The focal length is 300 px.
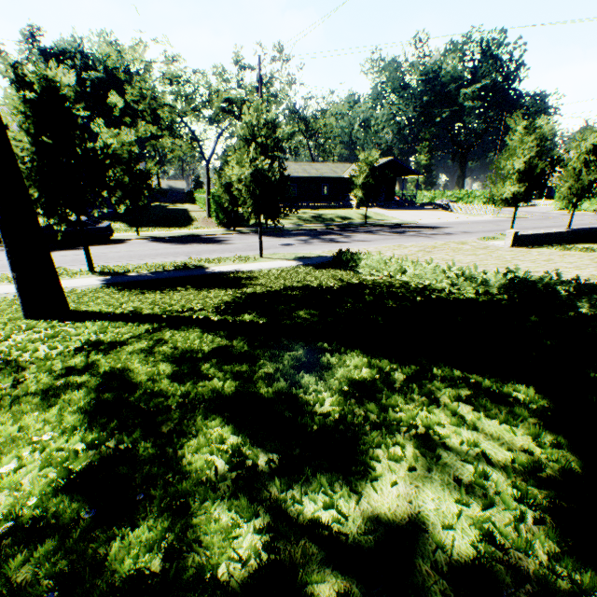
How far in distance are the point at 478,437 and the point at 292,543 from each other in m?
1.62

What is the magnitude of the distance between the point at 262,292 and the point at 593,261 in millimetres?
12401

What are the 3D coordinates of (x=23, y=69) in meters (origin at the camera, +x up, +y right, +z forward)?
(7.16, -8.58, 9.33)

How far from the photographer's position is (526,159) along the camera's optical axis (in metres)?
17.8

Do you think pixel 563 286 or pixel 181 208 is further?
pixel 181 208

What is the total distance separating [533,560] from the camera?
1.52m

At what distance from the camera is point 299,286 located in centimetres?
786

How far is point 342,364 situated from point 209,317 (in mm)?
2947

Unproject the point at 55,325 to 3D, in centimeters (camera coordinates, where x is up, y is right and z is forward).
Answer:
(-53, -482, 593)

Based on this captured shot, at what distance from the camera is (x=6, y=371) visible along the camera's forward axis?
12.8 feet

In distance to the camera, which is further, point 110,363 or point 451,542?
point 110,363

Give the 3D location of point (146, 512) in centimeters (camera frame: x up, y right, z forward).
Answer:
(-131, -92, 182)

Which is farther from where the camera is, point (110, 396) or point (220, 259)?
point (220, 259)

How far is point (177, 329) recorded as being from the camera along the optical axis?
4988mm

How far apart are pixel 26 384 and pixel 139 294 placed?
568cm

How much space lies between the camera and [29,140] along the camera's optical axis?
9.41 metres

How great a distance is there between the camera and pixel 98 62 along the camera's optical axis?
5709cm

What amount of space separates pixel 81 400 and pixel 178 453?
1.41 m

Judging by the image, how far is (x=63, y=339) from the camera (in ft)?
16.0

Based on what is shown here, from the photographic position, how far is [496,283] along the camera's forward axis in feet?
21.2

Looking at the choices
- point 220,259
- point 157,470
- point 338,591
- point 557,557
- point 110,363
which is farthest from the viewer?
point 220,259

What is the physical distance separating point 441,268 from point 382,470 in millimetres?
7076

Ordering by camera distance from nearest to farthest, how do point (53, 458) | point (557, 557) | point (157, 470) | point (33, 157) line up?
point (557, 557), point (157, 470), point (53, 458), point (33, 157)
